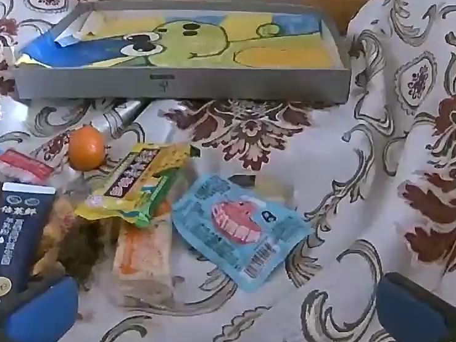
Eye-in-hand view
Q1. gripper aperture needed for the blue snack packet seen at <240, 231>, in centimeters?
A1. I'd say 5.6 centimeters.

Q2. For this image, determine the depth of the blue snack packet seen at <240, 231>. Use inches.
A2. The blue snack packet seen at <240, 231> sits about 12.0 inches away.

